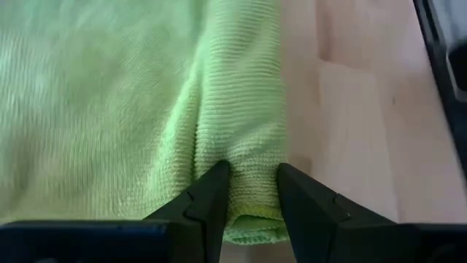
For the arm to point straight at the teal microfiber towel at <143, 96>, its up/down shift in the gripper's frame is 0.032 metres up.
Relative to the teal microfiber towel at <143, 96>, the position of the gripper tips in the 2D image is lower.
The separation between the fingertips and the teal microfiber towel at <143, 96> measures 0.070 metres.
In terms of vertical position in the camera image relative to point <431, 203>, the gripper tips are further up.
